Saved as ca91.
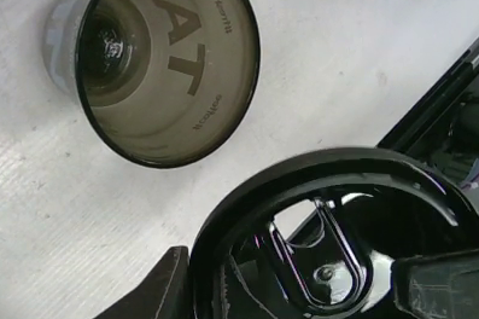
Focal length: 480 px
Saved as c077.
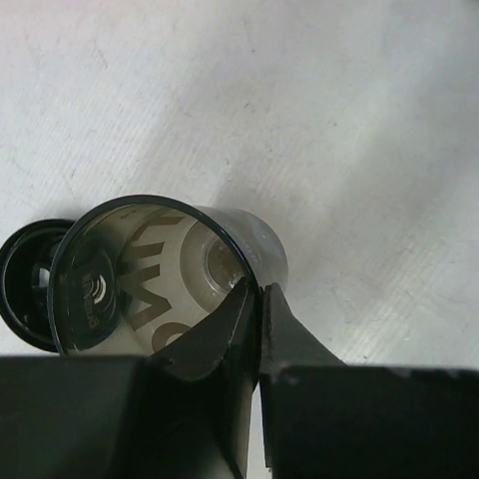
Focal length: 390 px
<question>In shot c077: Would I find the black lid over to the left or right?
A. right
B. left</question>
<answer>B. left</answer>
